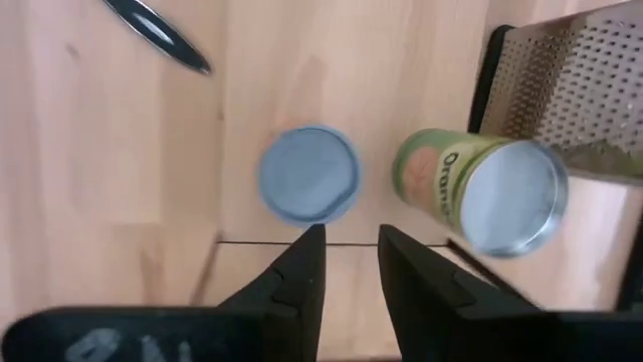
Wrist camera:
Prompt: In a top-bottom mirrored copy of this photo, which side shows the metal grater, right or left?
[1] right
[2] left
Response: 1

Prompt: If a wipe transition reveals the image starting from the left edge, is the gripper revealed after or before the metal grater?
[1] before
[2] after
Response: 1

